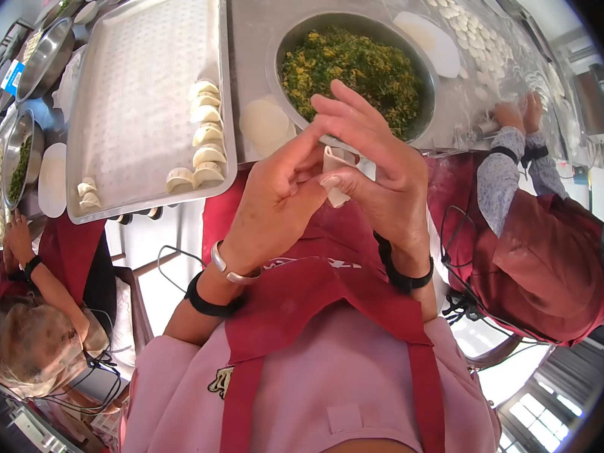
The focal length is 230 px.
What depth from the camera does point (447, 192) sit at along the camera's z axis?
490 mm

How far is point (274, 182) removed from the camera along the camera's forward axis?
0.558 feet

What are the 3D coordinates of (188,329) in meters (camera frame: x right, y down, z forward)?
(-0.130, 0.123, 0.228)

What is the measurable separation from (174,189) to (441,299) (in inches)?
27.58

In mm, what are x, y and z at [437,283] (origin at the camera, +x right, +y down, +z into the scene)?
(384, 161, 561)

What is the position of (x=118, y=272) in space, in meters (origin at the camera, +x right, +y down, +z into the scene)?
(-0.565, 0.150, 0.542)

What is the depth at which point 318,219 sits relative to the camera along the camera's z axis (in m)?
0.430

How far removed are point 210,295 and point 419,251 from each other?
21.1 cm

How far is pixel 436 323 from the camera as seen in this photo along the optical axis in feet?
0.854

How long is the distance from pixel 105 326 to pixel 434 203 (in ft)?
3.135

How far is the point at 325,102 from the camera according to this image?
0.538ft

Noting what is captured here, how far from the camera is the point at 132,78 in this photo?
1.056 ft

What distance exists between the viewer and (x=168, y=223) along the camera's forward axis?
974mm

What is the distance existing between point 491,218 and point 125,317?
0.932 m

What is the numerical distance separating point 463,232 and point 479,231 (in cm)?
4.1

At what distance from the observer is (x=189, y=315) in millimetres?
229

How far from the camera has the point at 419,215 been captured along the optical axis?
0.183 meters
